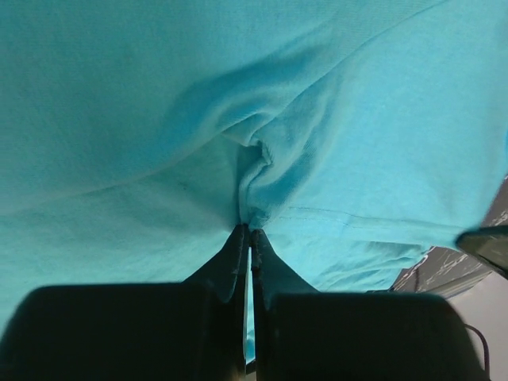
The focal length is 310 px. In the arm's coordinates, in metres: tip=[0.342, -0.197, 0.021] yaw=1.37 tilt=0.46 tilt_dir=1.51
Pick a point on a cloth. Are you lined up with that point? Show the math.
Cloth: pixel (339, 126)
Where the gripper would land: (246, 225)
Offset right in the picture ≈ 0.041 m
Offset up in the picture ≈ 0.048 m
Picture right, in the arm's axes = (cos(yaw), sin(yaw)) = (cos(1.37), sin(1.37)) = (0.199, 0.980)
Picture up, in the arm's axes = (-sin(yaw), cos(yaw)) = (-0.980, 0.199)
Move = offset right × picture right + offset up × picture up = 0.041 × (0.199, 0.980) + 0.048 × (-0.980, 0.199) = (-0.039, 0.050) m
New position = tip + move = (0.342, -0.197) + (-0.039, 0.050) = (0.303, -0.147) m
Distance to move = √((-0.039)² + 0.050²) = 0.063 m
Lined up (within 0.02 m)? 0.063 ≥ 0.02, so no
